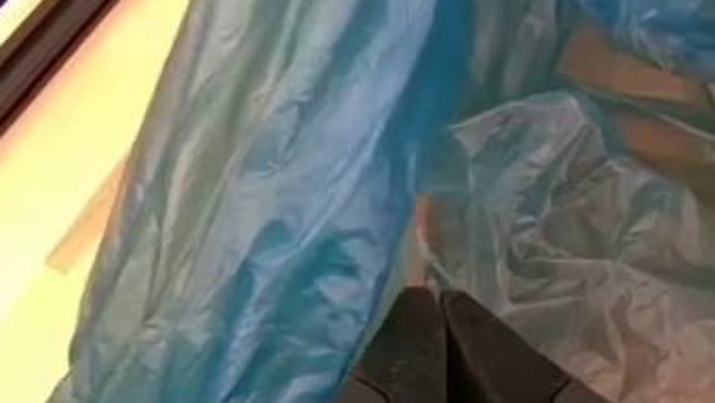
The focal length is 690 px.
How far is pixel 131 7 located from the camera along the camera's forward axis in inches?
14.60

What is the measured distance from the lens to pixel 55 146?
341 mm

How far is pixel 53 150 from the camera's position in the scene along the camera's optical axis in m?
0.340

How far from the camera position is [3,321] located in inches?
12.32

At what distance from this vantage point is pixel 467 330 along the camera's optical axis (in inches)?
3.44

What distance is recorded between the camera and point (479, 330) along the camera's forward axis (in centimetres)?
8.8

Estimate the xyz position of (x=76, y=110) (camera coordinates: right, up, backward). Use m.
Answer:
(-0.140, 0.045, -0.349)

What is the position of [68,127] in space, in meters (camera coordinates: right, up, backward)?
(-0.143, 0.037, -0.345)

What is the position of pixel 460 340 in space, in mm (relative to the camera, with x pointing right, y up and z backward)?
(13, -17, -84)

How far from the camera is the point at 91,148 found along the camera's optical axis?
34.5 cm

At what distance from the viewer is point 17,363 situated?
0.309 meters

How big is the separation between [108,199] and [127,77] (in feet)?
0.218

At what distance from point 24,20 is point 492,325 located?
33.1 centimetres

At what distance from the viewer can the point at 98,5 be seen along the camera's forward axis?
0.362 m
